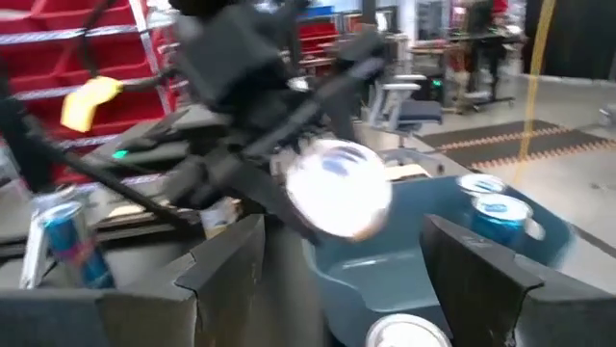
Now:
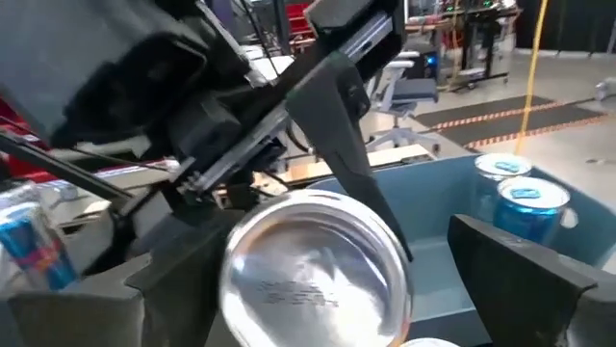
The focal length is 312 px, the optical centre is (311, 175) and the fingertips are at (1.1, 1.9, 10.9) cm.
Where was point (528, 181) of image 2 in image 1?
[500, 198]
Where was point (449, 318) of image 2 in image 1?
[422, 310]
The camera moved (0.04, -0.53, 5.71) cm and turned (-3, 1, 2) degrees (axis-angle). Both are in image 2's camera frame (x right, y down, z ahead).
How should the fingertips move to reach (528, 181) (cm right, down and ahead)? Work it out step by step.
Match in image 1: (500, 198)
Lens distortion: small
With the camera's turn undone = (500, 198) rotated by (3, -1, -2) degrees = (493, 175)
Disparity in x = 493 - 528 = -35 px
Pixels from centre = 493 - 311 = 182 px
Depth = (focal length * move right - pixels from centre * move ahead) / disparity = (312 * 0.04 - 182 * 5.71) / (-35) = (12.48 - 1039.22) / (-35) = -1026.74 / (-35) = 29.3 cm
Right of the camera: about 20.6 cm
Down from the camera: about 0.6 cm
Offset = (right, down, depth) - fingertips = (20.6, 0.6, 29.3) - (1.1, 1.9, 10.9) = (19.5, -1.3, 18.4) cm
Between the fingers? no
